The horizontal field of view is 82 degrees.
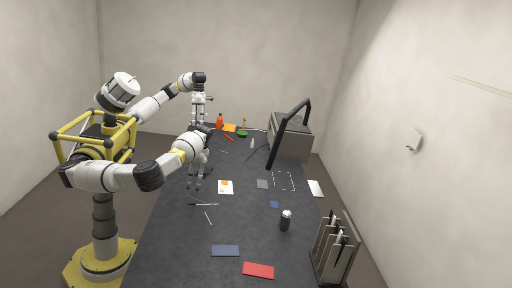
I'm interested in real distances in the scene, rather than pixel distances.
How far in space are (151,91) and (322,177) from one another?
2839 mm

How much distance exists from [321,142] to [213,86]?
197.9 cm

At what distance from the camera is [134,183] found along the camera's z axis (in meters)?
1.38

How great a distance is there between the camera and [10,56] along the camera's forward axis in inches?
99.39

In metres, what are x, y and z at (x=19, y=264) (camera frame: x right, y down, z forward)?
(-1.805, 0.920, 2.254)

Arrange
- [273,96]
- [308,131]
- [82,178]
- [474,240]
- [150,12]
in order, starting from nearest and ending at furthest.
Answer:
[82,178]
[474,240]
[308,131]
[150,12]
[273,96]

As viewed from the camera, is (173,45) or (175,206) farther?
(173,45)

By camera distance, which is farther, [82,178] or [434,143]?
[434,143]

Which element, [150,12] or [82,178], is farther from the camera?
[150,12]

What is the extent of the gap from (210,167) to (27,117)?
1.93 metres

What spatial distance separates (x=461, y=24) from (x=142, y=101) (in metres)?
2.47

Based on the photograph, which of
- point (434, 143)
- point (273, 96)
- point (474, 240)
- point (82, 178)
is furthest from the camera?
point (273, 96)

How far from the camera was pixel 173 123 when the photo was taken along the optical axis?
4.67 metres

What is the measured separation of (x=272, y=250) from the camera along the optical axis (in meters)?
1.70

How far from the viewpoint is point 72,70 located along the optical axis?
139.15 inches

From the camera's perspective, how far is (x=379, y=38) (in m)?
3.38

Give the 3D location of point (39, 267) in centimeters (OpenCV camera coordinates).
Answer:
(-165.6, 94.4, 225.8)

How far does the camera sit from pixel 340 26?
4.17 m

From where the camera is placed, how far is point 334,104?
453.6cm

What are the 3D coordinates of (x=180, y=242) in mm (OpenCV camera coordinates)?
(-421, 549, 1645)

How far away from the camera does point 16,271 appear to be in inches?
86.54

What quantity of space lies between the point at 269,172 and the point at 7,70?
2.39 m

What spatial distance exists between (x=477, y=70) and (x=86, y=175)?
244.6 cm
